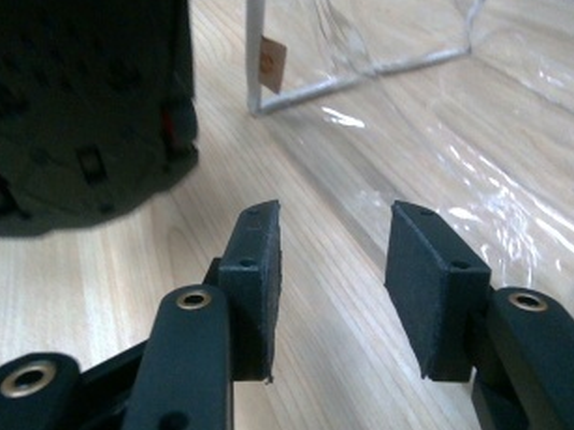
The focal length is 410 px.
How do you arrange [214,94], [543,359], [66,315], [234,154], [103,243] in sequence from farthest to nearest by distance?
1. [214,94]
2. [234,154]
3. [103,243]
4. [66,315]
5. [543,359]

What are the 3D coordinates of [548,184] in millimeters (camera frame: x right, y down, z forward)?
(147, -17, 223)

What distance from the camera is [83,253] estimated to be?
0.204 meters

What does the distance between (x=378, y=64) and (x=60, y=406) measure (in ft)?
1.113

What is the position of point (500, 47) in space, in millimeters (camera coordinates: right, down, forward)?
(187, -147, 351)

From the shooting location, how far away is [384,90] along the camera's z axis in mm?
304

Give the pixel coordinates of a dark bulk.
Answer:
(40,116)

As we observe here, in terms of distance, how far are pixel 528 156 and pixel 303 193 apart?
13.9 centimetres

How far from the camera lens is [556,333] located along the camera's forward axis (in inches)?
2.34

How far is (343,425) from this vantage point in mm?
141

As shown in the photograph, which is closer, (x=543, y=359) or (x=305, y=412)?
(x=543, y=359)

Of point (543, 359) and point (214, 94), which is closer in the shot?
point (543, 359)

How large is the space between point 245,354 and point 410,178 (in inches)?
7.06

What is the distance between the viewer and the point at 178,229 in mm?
212

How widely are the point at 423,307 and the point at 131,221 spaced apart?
175 millimetres

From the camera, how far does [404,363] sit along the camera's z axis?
0.509ft

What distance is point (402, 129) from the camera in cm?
26.7

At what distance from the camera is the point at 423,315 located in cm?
8.3
